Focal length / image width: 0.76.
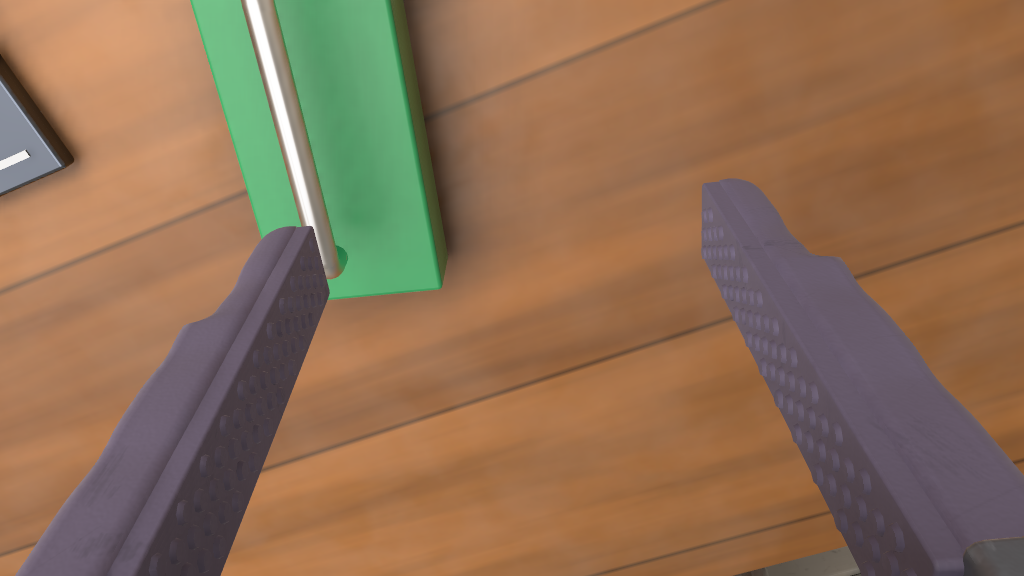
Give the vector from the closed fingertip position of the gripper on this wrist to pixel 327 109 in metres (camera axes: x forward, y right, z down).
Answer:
(0.124, -0.068, -0.056)

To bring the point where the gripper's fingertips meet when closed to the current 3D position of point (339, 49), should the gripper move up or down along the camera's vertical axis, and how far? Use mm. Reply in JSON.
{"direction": "up", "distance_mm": 75}

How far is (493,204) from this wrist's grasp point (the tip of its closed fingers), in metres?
0.176

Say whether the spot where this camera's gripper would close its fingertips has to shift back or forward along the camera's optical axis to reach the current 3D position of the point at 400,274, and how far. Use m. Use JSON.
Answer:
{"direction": "forward", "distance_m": 0.158}

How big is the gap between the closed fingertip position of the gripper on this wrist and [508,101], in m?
0.166

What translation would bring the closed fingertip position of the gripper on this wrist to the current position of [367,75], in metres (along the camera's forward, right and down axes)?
(0.118, -0.052, -0.067)

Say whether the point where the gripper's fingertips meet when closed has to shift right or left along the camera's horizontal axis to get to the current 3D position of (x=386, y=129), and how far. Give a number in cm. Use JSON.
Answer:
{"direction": "left", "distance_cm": 4.7}

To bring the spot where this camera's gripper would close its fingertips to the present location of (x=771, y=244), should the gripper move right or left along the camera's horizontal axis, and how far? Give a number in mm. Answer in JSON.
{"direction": "right", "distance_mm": 44}

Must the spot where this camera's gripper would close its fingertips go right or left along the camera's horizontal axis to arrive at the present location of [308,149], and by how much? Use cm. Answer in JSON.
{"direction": "left", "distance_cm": 6.8}

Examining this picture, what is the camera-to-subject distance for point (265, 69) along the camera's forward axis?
24.9cm

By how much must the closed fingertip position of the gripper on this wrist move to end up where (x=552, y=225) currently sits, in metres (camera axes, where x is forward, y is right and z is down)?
(0.179, 0.018, -0.017)

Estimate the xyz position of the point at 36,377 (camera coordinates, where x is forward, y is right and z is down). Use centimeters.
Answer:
(39.1, -23.6, 4.4)

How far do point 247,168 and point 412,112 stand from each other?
0.068 m

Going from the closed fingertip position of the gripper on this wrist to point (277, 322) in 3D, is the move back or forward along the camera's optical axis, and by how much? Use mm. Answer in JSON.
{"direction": "back", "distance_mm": 31}

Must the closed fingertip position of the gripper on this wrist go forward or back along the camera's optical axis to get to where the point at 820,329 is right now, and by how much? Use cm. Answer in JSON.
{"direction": "back", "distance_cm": 5.8}

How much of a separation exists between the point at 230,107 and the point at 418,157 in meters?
0.071

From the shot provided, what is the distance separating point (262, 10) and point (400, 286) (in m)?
0.125

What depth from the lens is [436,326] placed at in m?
0.373

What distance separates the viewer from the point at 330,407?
1.303 feet

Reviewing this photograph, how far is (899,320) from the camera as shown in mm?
368
